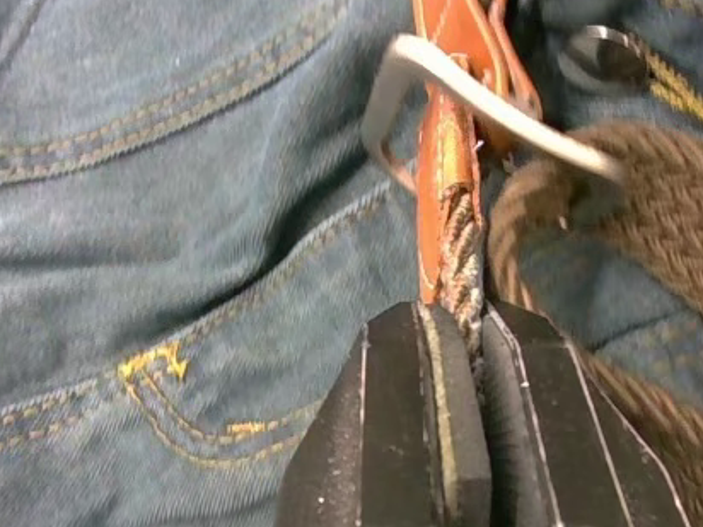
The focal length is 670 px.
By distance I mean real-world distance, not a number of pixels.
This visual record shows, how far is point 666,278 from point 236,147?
0.11 meters

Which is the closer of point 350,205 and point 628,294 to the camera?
point 628,294

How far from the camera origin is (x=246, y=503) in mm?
152

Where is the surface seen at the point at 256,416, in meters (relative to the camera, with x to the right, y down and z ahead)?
(-0.021, 0.035, 0.155)

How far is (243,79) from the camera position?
175 mm

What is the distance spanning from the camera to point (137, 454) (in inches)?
6.40

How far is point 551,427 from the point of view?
2.49 inches

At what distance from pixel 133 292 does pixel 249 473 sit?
2.19 inches

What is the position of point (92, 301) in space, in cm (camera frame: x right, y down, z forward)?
(-6.5, 1.0, 17.8)

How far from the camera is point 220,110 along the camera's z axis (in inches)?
6.97

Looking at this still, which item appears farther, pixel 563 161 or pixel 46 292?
pixel 46 292

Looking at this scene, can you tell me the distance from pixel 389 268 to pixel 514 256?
0.05m

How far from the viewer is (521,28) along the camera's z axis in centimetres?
11.6

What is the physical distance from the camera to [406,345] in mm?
75

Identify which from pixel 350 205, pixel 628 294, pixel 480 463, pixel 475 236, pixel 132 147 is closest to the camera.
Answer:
pixel 480 463

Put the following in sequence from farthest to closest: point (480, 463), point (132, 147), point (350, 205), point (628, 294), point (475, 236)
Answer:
point (132, 147), point (350, 205), point (628, 294), point (475, 236), point (480, 463)

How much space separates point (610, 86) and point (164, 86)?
120mm

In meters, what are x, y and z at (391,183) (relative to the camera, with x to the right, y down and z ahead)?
(0.009, -0.017, 0.145)

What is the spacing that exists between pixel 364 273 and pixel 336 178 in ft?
0.07

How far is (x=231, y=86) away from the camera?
17.7 cm

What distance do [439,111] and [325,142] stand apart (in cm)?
5.6

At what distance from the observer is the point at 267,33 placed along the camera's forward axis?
0.573 feet

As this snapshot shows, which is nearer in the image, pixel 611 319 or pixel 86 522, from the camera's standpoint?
pixel 611 319
